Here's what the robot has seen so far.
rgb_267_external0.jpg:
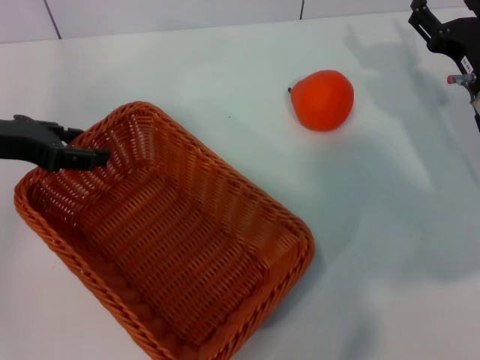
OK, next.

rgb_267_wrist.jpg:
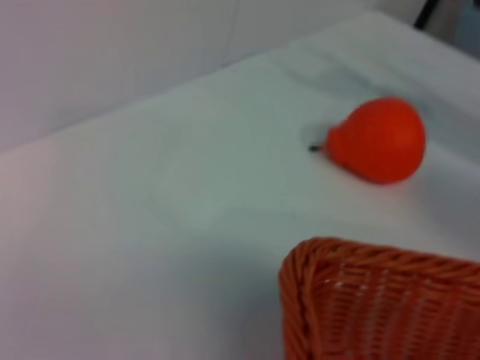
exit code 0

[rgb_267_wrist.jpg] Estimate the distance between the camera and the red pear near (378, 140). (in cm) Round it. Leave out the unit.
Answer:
43
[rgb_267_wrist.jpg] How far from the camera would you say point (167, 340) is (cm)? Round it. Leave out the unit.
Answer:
29
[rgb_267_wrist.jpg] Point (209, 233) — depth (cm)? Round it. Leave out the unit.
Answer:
37
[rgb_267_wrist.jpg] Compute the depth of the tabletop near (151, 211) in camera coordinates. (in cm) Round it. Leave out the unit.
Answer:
37
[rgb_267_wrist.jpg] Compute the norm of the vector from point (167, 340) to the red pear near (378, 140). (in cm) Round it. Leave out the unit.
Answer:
26
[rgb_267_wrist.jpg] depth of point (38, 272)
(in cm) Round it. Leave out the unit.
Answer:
31
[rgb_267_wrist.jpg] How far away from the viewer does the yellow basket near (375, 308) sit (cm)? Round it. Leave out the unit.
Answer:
31
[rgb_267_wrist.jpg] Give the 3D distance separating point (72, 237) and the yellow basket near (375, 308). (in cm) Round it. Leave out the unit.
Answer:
22
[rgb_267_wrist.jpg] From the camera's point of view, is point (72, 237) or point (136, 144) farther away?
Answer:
point (136, 144)
